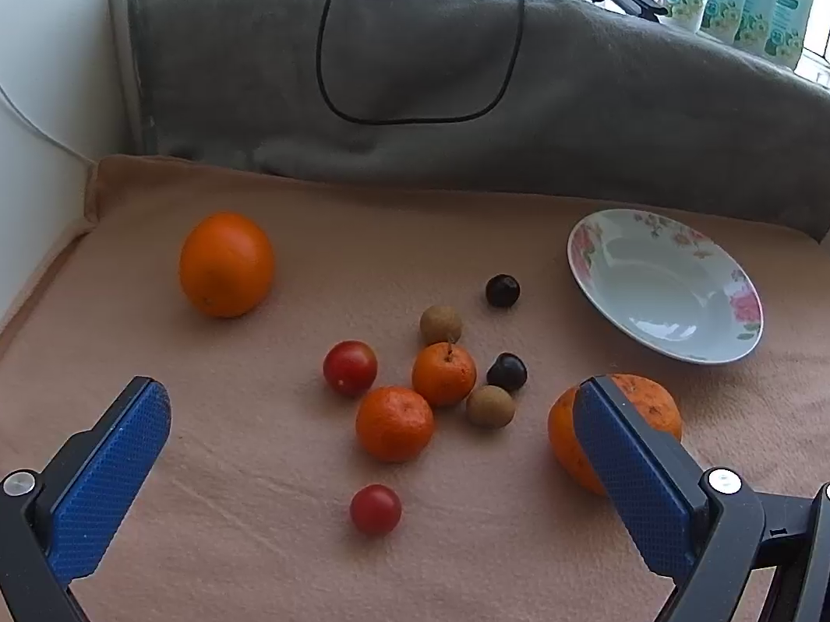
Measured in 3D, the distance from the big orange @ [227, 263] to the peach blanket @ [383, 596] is 21.1 centimeters.
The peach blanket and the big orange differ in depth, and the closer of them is the peach blanket.
